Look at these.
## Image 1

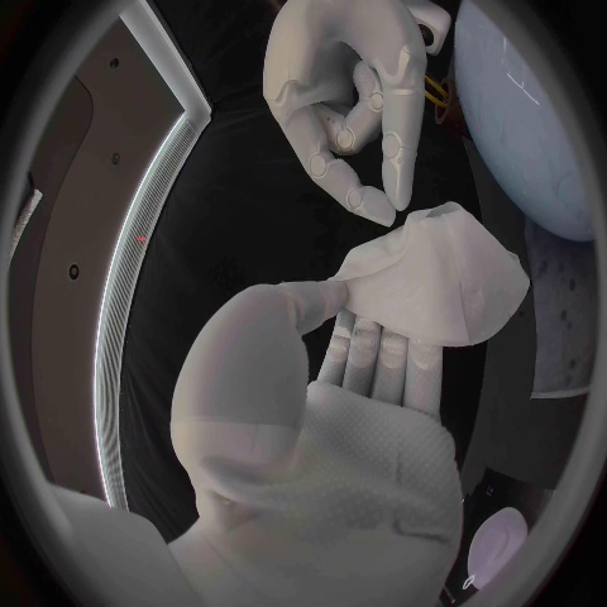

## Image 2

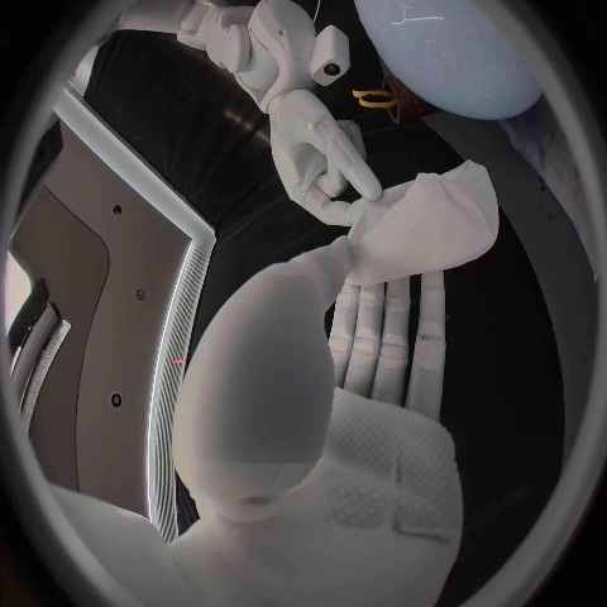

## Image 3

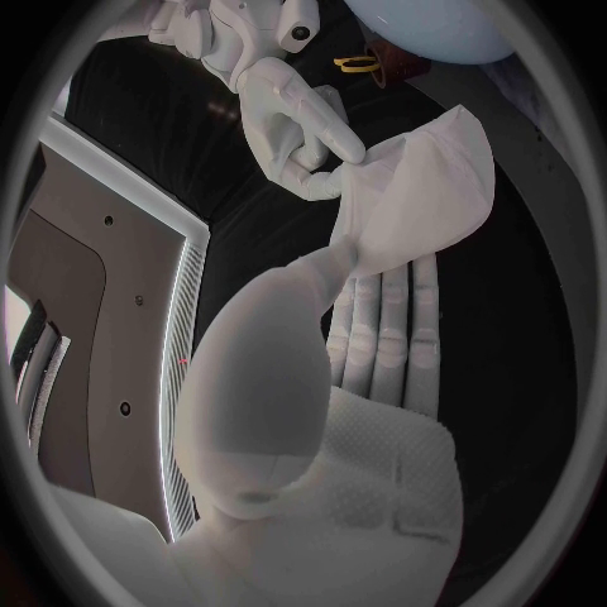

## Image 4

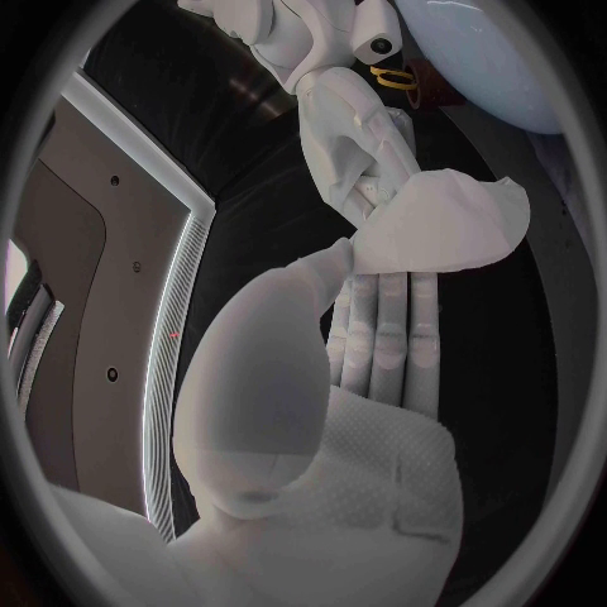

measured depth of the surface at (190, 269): 1207 millimeters.
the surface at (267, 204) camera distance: 1000 millimeters.
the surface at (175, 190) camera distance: 1040 millimeters.
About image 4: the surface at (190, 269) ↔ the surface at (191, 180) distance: 645 millimeters.
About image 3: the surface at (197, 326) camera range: 1175 millimeters.
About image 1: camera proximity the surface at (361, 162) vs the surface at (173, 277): The surface at (361, 162).
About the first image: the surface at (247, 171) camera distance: 778 millimeters.
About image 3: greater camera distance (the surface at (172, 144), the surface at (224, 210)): The surface at (224, 210).
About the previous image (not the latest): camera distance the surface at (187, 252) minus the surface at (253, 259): 305 millimeters.
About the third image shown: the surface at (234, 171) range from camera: 1098 millimeters.
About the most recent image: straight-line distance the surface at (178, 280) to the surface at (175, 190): 597 millimeters.
